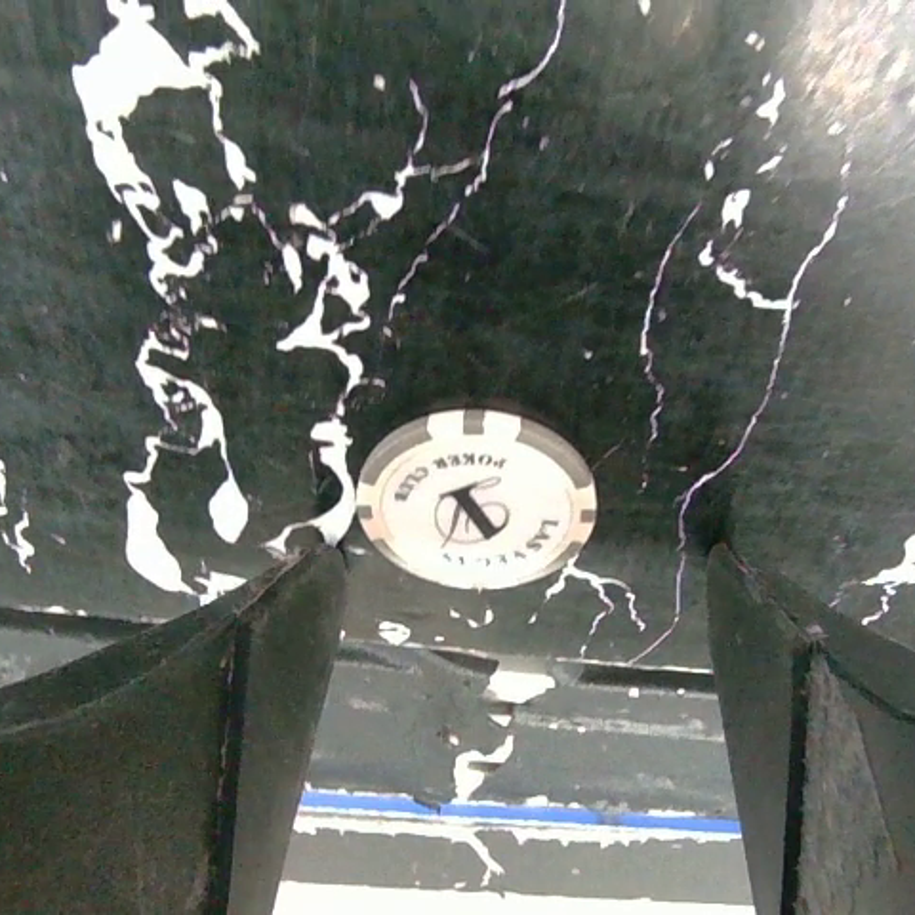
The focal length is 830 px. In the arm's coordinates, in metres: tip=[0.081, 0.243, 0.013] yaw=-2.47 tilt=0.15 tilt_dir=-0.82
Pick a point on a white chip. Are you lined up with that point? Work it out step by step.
White chip: pixel (475, 494)
Going straight down, the gripper lands at: (520, 562)
Offset right in the image ~ -0.006 m
Offset up in the image ~ 0.018 m
Image right, in the arm's axes = (cos(yaw), sin(yaw)) = (cos(-2.47), sin(-2.47)) = (-0.783, -0.622)
Image up, in the arm's axes = (-sin(yaw), cos(yaw)) = (0.622, -0.783)
Move = offset right * image right + offset up * image up = -0.006 * (-0.783, -0.622) + 0.018 * (0.622, -0.783) = (0.016, -0.010) m
Target = tip + move = (0.081, 0.243) + (0.016, -0.010) = (0.097, 0.233) m
Distance to move = sqrt(0.016**2 + (-0.010)**2) = 0.019 m
Lined up (within 0.02 m)? 0.019 < 0.02, so yes
